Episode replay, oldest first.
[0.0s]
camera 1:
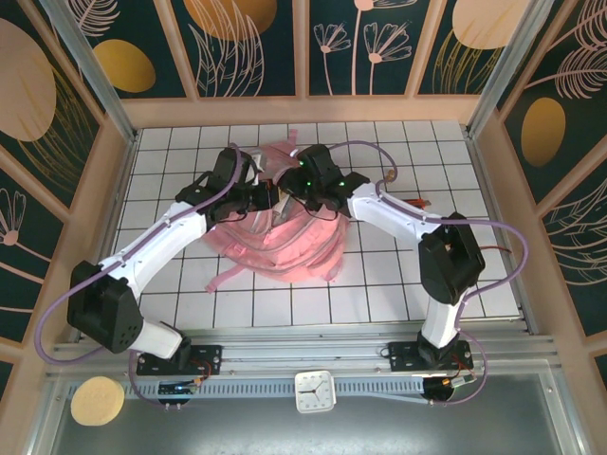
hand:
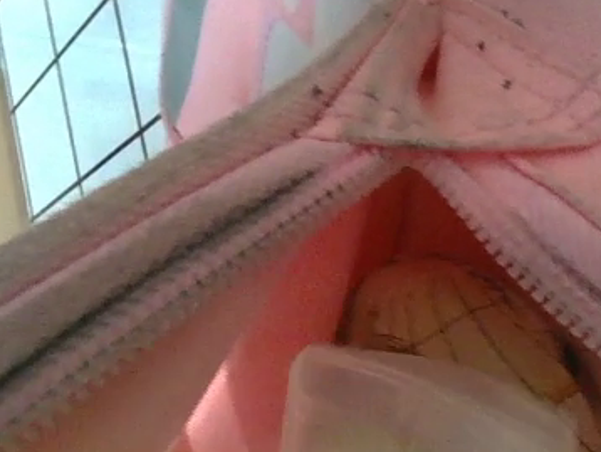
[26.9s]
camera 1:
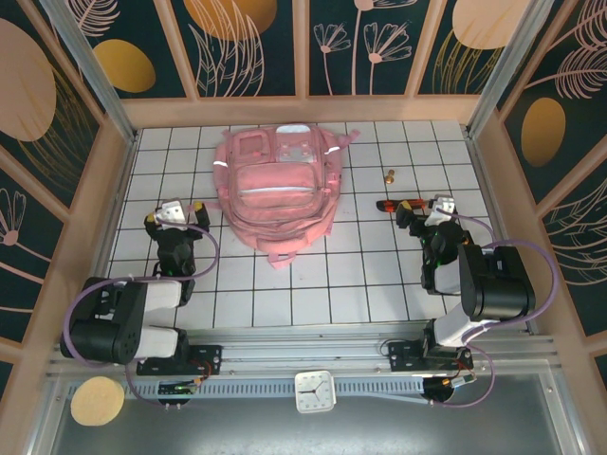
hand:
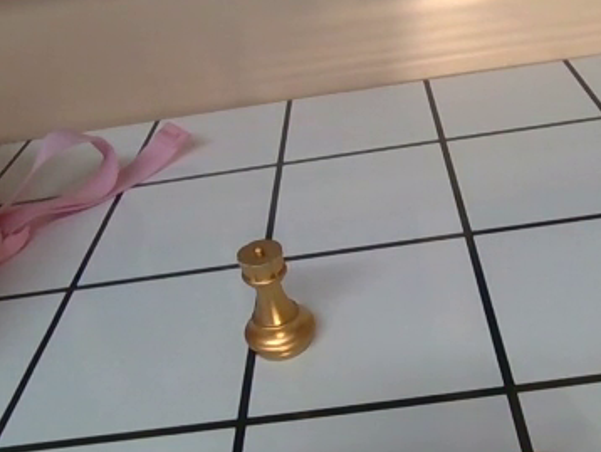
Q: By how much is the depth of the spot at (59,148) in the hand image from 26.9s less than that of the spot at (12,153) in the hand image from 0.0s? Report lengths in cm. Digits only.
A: 21
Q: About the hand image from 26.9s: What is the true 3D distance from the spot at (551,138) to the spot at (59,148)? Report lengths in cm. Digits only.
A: 32
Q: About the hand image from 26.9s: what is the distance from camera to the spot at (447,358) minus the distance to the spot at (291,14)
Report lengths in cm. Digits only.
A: -21
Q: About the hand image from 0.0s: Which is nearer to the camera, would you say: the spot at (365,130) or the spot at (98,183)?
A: spot at (365,130)
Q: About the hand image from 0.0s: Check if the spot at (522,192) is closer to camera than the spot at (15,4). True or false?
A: True
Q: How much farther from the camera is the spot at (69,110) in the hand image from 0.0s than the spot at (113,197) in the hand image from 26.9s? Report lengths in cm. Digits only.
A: 11
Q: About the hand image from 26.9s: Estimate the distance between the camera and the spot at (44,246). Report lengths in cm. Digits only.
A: 39
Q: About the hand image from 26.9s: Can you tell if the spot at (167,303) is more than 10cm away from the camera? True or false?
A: True
